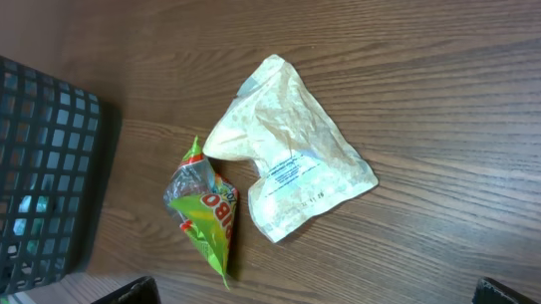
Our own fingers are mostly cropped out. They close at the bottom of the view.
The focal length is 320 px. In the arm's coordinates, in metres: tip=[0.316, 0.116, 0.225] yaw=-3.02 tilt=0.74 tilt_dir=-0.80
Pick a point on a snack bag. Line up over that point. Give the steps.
Snack bag: at (200, 195)
Where the gripper would land: (438, 244)
Offset right in the image ~ -0.266 m
Offset up in the image ~ 0.052 m
Image right, in the arm's axes = (cos(yaw), sin(yaw)) = (cos(-3.02), sin(-3.02)) = (-0.993, -0.121)
Image up, in the arm's axes = (-sin(yaw), cos(yaw)) = (0.121, -0.993)
Move = offset right * image right + offset up * image up = -0.266 * (-0.993, -0.121) + 0.052 * (0.121, -0.993) = (0.270, -0.019) m
Goal = tip + move = (0.316, 0.116) + (0.270, -0.019) = (0.586, 0.097) m
Distance to move = sqrt(0.270**2 + (-0.019)**2) = 0.271 m
Lined up before the move (within 0.02 m)? 0.271 >= 0.02, so no
